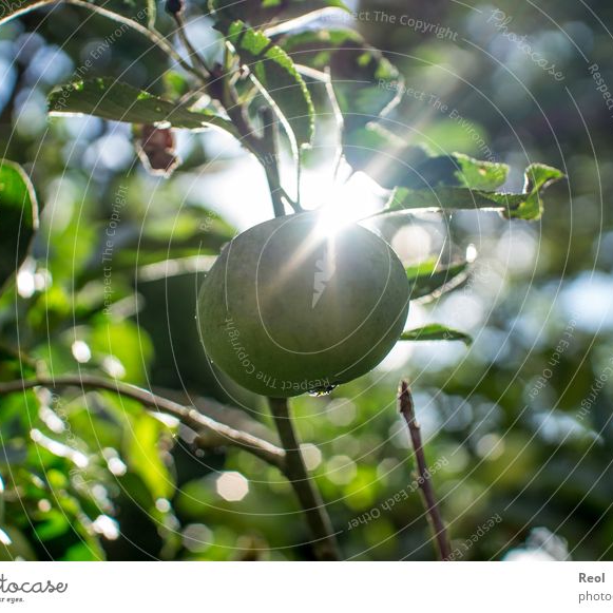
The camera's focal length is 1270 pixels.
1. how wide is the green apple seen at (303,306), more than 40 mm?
yes
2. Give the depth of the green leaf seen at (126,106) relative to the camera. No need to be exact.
413 mm
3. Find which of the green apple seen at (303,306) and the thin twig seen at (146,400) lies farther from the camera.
the thin twig
